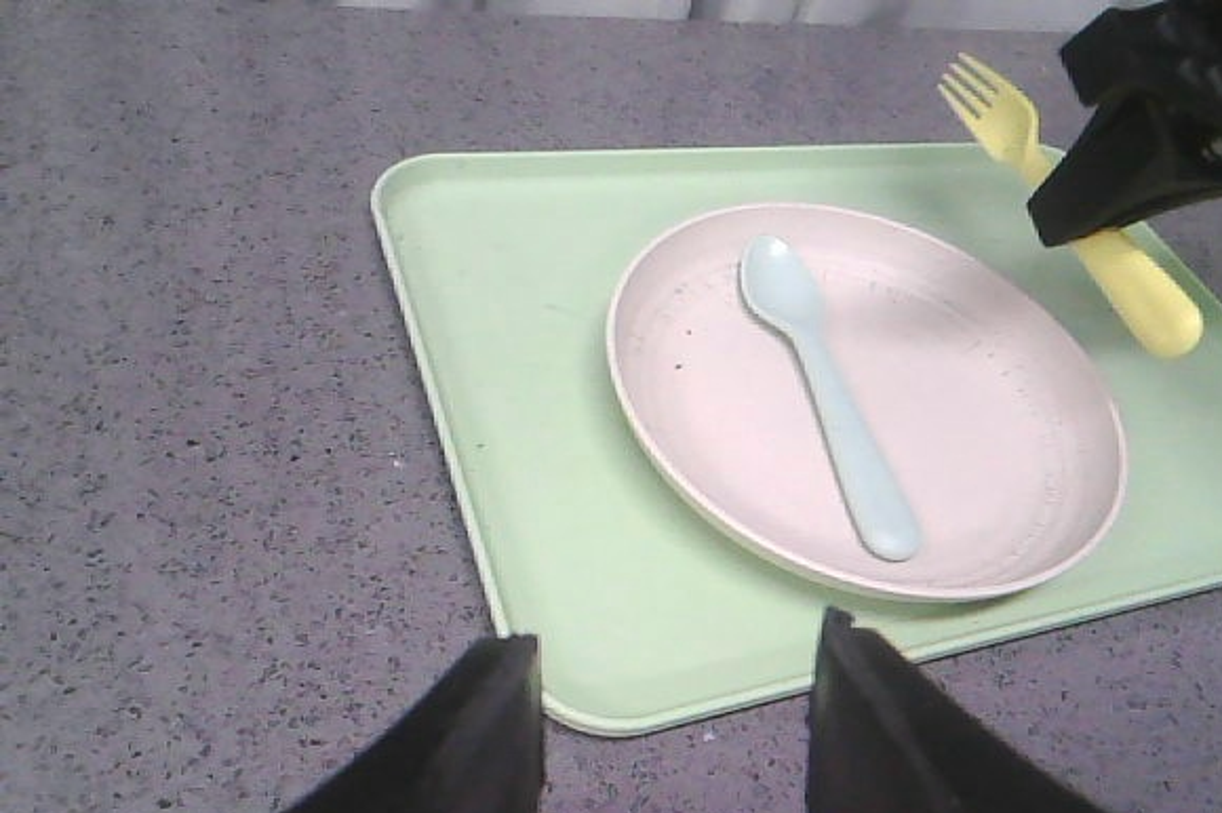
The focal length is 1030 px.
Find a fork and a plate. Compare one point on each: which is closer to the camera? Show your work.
Fork: at (1153, 306), depth: about 36.0 cm
Plate: at (991, 411), depth: about 41.6 cm
Depths: 36.0 < 41.6
Answer: fork
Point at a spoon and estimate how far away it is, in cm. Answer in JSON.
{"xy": [780, 289], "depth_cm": 42.5}
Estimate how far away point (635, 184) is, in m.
0.47
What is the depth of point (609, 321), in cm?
36.6
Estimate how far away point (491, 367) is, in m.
0.38
